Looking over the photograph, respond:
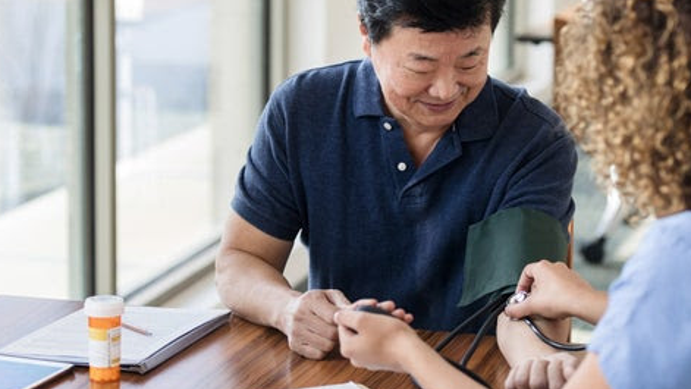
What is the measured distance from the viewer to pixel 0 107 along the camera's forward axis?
3.18 metres

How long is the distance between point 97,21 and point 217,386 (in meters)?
1.79

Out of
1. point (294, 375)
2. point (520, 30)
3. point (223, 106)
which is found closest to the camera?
point (294, 375)

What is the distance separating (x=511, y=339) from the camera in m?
1.94

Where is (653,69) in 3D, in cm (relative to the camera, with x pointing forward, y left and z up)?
(137, -28, 11)

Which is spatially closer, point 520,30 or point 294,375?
point 294,375

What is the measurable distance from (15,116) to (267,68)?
1.34 m

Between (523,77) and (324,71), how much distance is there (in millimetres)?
5192

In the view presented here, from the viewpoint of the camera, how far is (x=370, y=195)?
89.1 inches

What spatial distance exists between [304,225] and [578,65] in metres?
0.93

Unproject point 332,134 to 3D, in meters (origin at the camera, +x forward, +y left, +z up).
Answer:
(2.29, 0.02, 0.09)

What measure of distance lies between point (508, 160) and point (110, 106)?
1525 mm

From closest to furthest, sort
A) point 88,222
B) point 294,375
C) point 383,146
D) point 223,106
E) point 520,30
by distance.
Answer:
point 294,375, point 383,146, point 88,222, point 223,106, point 520,30

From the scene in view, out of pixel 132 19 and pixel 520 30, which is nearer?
pixel 132 19

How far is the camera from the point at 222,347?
2008mm

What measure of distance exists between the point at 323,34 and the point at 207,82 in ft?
1.49

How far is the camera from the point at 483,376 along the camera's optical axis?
1.90m

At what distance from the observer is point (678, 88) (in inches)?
53.1

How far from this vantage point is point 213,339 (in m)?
2.04

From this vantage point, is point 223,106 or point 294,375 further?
point 223,106

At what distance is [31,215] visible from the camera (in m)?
3.37

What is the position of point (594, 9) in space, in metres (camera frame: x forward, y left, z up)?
(1.43, -0.24, 0.18)

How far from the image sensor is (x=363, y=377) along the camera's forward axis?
6.19ft
